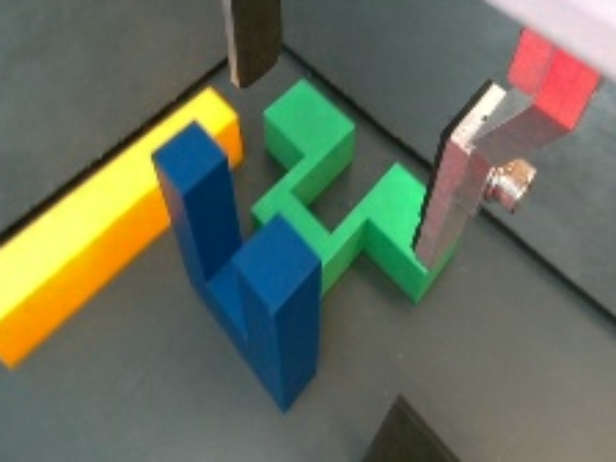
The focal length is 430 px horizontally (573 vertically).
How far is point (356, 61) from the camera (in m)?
0.376
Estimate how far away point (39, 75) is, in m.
0.327
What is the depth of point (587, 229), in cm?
29.5
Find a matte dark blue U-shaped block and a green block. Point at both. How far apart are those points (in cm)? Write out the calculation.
Matte dark blue U-shaped block: at (265, 292), depth ≈ 19.1 cm
Green block: at (306, 130), depth ≈ 33.6 cm
Offset in the image plane ≈ 8.1 cm
Depth offset = 33.6 - 19.1 = 14.5 cm
Straight-line distance = sqrt(offset in the image plane^2 + depth offset^2) = sqrt(8.1^2 + 14.5^2) = 16.6 cm
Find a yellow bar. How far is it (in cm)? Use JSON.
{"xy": [34, 281], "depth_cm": 26.5}
